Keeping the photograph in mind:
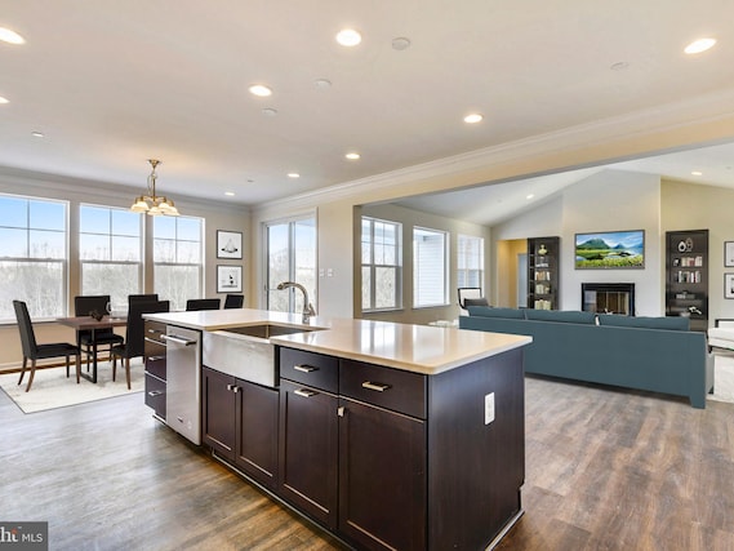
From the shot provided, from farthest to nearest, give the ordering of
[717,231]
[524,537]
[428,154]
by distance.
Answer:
[717,231] → [428,154] → [524,537]

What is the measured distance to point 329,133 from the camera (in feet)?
12.4

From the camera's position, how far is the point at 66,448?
2.86 metres

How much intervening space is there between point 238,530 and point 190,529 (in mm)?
239

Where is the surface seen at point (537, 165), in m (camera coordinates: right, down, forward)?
(1.69, -1.09, 3.86)

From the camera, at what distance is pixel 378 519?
1621 millimetres

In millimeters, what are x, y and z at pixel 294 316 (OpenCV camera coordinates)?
(-591, 338, 3209)

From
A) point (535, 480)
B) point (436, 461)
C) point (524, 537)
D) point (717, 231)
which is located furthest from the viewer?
point (717, 231)

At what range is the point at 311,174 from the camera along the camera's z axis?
5326mm

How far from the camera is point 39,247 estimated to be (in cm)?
541

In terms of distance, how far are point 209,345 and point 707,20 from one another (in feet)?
11.3

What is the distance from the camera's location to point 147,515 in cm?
206

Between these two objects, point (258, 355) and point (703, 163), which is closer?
point (258, 355)

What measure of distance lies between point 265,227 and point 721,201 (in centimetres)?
887

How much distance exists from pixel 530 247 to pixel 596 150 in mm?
6738

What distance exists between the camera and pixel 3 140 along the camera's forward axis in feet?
13.1

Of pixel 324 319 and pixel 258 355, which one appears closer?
pixel 258 355

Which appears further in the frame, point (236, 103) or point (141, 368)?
point (141, 368)

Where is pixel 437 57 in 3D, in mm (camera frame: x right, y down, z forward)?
(449, -1376, 2460)

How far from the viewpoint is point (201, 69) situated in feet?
8.55

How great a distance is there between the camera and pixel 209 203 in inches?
278

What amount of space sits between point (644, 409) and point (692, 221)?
20.3ft

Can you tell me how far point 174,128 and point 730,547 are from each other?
4737mm
